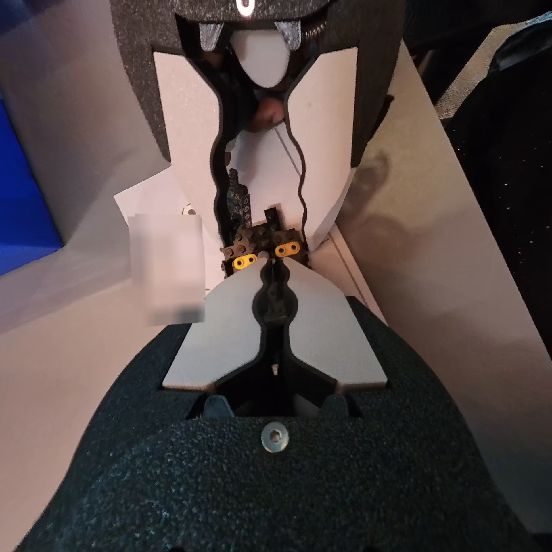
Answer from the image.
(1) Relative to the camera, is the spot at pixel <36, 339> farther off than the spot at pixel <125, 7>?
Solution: Yes.
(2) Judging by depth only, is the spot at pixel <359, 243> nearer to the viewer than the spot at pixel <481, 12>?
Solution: Yes.
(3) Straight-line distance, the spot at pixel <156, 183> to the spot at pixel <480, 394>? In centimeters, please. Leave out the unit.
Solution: 25.9
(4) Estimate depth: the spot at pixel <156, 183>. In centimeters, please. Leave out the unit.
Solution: 16.3
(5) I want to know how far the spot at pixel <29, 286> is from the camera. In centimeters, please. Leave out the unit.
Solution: 17.1
